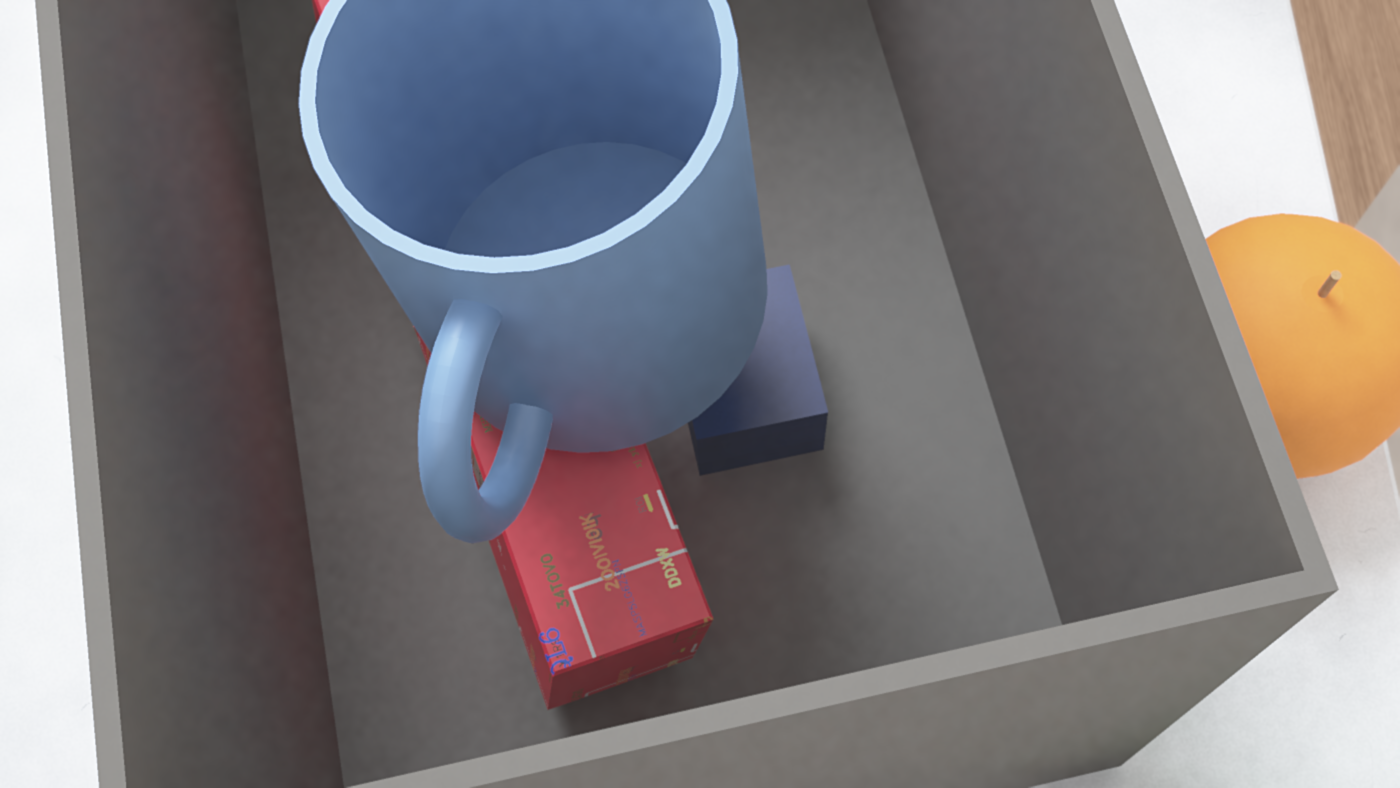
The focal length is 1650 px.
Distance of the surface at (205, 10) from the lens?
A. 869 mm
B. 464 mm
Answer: B
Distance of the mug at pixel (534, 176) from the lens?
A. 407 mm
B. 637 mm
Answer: A
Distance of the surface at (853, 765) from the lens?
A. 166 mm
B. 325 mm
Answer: B
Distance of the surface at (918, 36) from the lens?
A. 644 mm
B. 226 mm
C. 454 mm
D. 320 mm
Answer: C
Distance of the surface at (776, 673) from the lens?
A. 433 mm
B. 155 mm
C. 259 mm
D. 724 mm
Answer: A
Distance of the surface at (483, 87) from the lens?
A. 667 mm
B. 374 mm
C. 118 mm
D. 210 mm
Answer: B
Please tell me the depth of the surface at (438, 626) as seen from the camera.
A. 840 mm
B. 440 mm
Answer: B
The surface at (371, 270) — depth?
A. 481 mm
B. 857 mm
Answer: A
